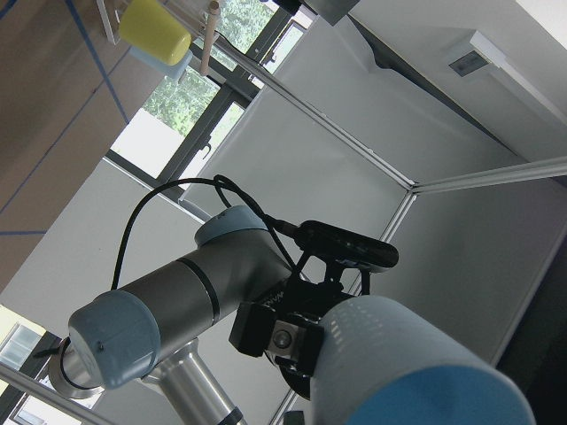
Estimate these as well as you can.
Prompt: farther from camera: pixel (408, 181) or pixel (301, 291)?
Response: Pixel (408, 181)

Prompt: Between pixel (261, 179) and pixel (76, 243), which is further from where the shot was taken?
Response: Pixel (261, 179)

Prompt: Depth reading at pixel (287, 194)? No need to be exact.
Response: 2.6 m

